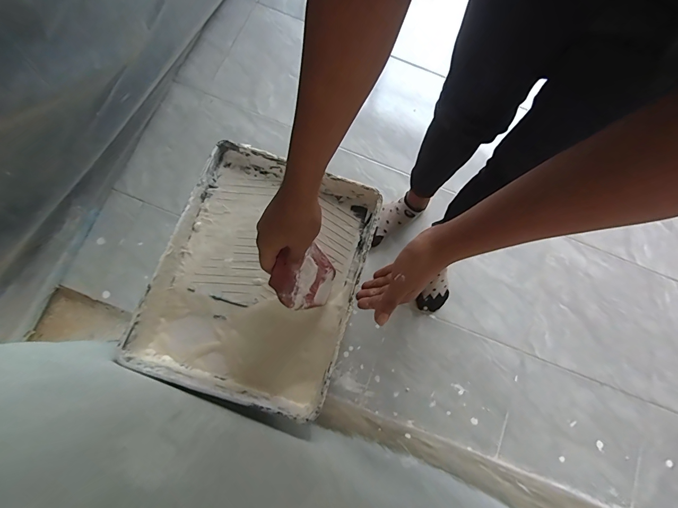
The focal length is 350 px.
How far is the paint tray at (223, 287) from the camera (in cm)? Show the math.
Edges: (285, 160), (207, 395)
True span ~ 37.6 cm
Apparent span = sqrt((285 - 207)**2 + (395 - 160)**2) = 248 px
Depth = focal length * true span / apparent span = 350 * 37.6 / 248 = 53.1 cm
